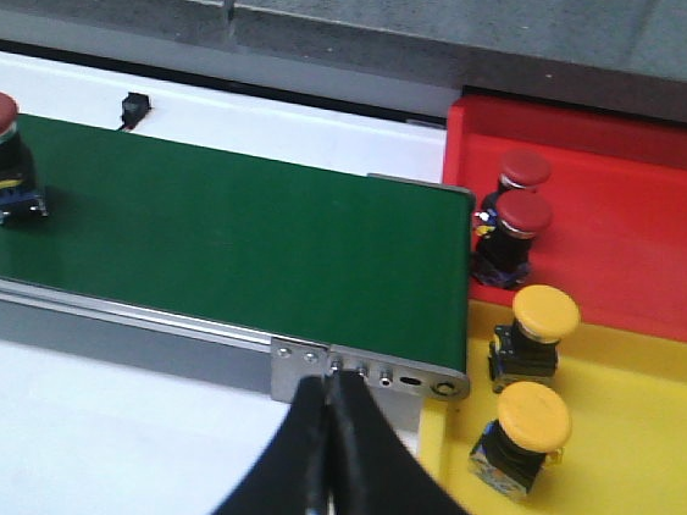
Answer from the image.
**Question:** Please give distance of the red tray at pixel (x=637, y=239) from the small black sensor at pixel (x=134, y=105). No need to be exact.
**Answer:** 46 centimetres

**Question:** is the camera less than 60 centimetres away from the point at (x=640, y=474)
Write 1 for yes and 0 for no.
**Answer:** 1

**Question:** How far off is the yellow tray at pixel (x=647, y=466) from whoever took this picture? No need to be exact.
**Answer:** 38 centimetres

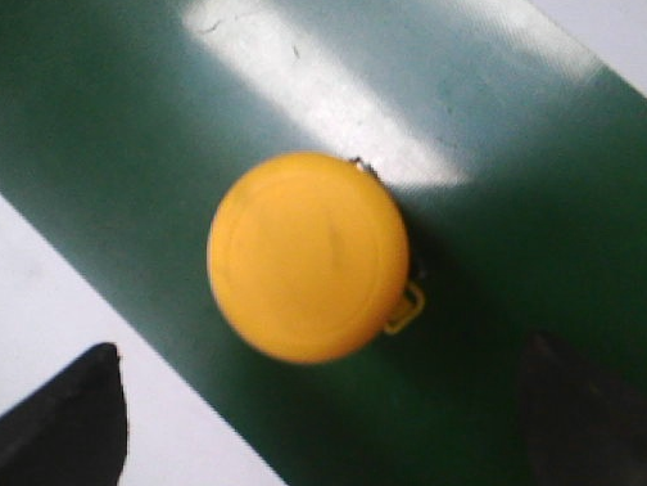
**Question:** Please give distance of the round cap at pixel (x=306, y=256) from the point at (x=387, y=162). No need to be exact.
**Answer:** 7 centimetres

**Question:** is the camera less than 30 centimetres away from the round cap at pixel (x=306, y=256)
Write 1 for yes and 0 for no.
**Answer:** 1

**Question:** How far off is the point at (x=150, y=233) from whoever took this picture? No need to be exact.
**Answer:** 20 centimetres

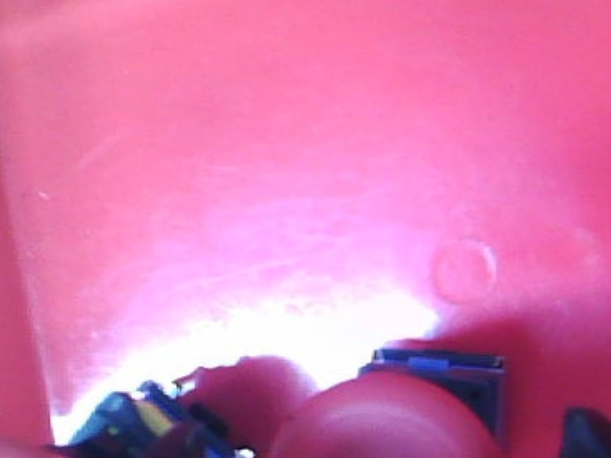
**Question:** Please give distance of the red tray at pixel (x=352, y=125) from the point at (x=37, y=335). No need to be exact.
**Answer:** 10 centimetres

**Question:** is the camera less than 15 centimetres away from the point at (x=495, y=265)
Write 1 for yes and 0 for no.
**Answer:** 0

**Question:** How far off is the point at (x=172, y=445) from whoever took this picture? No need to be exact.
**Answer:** 10 centimetres

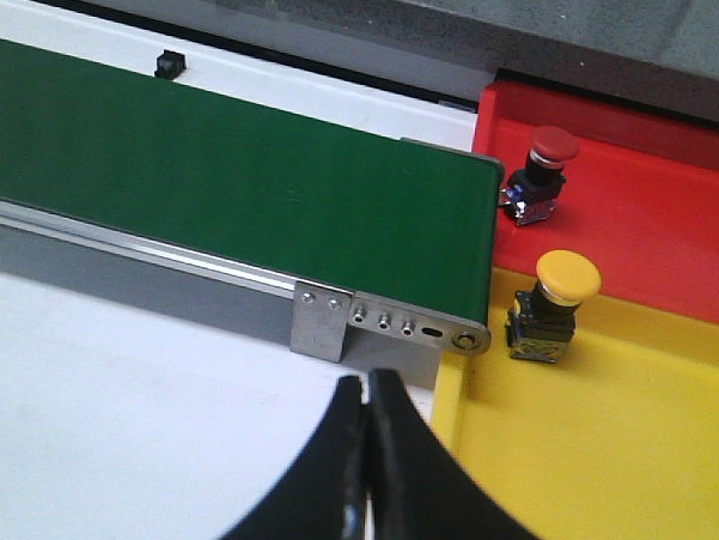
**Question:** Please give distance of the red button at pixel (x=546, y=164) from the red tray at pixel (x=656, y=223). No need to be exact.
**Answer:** 14 centimetres

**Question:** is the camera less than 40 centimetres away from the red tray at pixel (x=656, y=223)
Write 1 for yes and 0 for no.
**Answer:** 0

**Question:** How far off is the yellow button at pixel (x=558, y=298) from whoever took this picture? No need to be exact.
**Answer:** 35 centimetres

